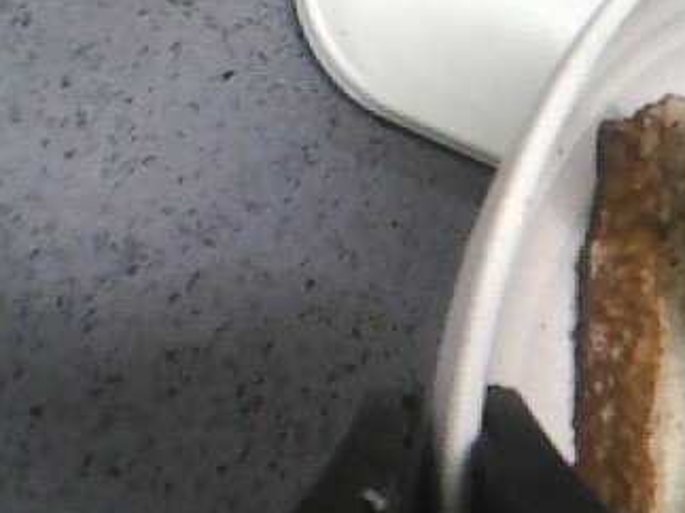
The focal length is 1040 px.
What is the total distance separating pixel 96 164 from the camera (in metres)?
0.227

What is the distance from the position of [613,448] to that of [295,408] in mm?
89

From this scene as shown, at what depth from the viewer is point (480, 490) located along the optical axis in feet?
0.338

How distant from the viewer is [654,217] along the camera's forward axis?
159 millimetres

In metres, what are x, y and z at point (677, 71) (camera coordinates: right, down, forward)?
(0.058, -0.032, 0.175)

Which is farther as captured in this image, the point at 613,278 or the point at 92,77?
the point at 92,77

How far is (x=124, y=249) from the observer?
22.4 centimetres

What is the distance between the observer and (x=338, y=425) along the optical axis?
234mm

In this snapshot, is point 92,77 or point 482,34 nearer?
point 92,77

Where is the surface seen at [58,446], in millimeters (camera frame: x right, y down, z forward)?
(-54, 36, 207)

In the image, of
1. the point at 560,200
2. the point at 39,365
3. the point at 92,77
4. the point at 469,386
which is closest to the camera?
the point at 469,386

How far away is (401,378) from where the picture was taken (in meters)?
0.246

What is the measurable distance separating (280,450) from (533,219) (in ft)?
0.319

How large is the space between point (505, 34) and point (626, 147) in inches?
5.57

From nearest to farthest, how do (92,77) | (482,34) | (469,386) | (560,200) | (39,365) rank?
(469,386) → (560,200) → (39,365) → (92,77) → (482,34)

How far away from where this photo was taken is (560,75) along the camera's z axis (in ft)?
0.413

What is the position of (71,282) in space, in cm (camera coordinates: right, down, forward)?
(-5.4, 0.5, 21.7)

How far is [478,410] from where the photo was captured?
0.112 m

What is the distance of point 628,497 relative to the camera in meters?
0.155

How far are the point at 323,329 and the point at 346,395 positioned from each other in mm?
16

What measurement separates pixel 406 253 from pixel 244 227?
0.141 feet

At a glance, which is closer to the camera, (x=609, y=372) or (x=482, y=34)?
(x=609, y=372)

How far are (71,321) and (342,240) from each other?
6.6 cm
